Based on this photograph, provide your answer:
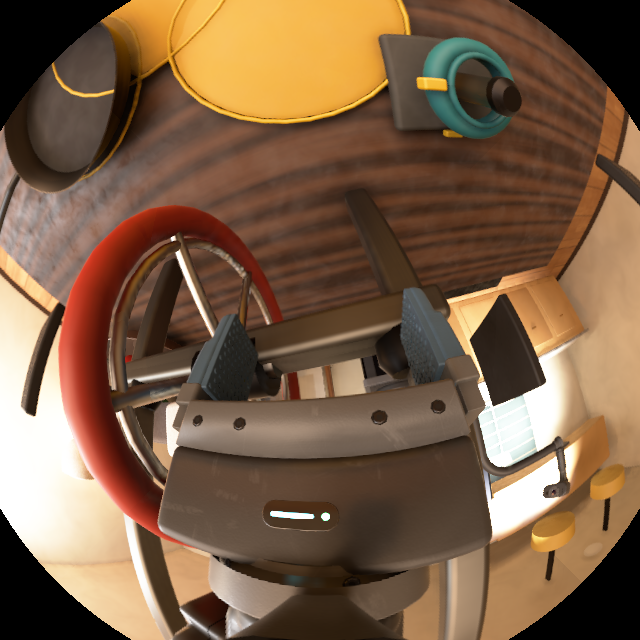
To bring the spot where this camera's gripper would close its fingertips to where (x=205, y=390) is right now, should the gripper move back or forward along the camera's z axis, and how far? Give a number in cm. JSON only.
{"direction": "back", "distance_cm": 4.4}

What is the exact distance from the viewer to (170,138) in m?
0.17

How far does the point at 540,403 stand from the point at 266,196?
3281 millimetres

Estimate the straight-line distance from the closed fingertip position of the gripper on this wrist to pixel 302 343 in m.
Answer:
0.05

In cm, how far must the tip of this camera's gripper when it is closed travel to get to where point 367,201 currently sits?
21.1

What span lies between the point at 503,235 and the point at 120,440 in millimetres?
647

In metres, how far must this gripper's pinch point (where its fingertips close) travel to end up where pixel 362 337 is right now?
0.05

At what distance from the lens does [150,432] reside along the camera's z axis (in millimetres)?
203

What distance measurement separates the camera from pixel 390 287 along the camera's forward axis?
0.605ft

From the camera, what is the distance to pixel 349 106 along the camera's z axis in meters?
0.18

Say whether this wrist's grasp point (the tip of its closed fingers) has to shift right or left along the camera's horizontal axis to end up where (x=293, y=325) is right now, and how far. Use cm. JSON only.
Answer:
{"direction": "left", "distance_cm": 2.3}

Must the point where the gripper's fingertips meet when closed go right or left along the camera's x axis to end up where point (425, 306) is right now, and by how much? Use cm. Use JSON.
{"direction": "right", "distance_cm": 4.9}

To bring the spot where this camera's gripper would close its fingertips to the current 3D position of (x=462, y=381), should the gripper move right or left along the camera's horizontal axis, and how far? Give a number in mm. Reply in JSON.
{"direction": "right", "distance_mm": 48}

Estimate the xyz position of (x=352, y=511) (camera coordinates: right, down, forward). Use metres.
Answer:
(0.008, 0.045, 0.039)

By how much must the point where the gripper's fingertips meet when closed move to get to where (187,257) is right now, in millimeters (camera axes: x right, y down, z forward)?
(-109, -54, 24)

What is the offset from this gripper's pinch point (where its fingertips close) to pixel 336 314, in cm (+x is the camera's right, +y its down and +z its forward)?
(1.2, -0.8, 4.6)

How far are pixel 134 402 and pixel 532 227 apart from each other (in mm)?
724

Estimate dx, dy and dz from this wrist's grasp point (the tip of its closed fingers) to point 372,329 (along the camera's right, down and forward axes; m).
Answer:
(0.038, 0.004, 0.033)

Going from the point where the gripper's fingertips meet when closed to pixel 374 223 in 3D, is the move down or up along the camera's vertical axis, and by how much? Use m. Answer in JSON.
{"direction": "up", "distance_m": 0.112}

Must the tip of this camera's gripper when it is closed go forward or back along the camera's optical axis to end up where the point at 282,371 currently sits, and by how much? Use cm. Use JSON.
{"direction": "forward", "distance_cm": 7.3}
